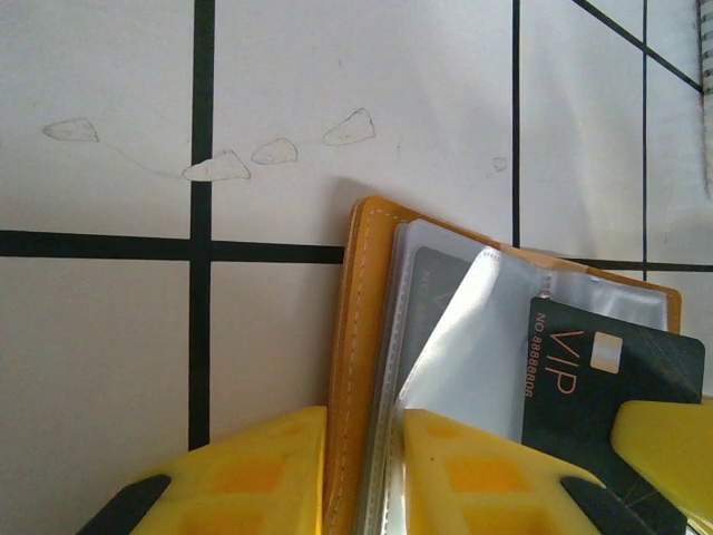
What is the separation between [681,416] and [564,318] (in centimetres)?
3.7

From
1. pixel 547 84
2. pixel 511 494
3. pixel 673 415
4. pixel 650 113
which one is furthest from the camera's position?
pixel 650 113

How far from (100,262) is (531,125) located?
0.13 metres

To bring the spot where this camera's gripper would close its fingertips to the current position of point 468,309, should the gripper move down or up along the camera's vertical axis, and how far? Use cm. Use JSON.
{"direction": "up", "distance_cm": 2.5}

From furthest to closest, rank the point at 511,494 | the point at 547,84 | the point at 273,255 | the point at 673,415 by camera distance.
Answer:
the point at 547,84 → the point at 673,415 → the point at 273,255 → the point at 511,494

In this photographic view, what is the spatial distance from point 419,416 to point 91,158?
7.4 centimetres

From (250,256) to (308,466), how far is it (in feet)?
0.14

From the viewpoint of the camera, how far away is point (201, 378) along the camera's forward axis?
8.3cm

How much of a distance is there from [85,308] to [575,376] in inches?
4.81

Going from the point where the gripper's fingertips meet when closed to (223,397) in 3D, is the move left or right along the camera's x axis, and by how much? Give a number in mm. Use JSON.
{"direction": "left", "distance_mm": 27}

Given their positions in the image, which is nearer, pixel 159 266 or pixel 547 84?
pixel 159 266

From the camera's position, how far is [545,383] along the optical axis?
0.12 meters

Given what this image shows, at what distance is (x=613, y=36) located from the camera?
0.18 m

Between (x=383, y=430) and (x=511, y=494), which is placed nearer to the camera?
(x=511, y=494)

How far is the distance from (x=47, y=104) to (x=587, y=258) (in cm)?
17.2

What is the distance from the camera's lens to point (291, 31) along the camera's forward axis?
0.308 ft

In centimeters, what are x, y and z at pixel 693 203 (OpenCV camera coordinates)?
(18.5, -3.6, 23.8)

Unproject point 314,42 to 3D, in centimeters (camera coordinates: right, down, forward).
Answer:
(-0.9, -5.0, 9.7)

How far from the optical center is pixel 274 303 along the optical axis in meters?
0.09

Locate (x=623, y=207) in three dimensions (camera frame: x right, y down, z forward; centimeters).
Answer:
(11.5, -2.7, 18.7)

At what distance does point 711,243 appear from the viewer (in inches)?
10.05

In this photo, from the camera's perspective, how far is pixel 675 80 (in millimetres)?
222

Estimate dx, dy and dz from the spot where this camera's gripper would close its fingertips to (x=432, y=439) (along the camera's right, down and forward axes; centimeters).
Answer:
(1.2, -0.5, -1.8)

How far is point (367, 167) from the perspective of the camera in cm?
10.6

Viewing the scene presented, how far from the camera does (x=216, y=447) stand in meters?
0.07

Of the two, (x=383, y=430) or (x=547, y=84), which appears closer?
(x=383, y=430)

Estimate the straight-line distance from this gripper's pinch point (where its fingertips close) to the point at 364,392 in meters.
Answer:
0.009
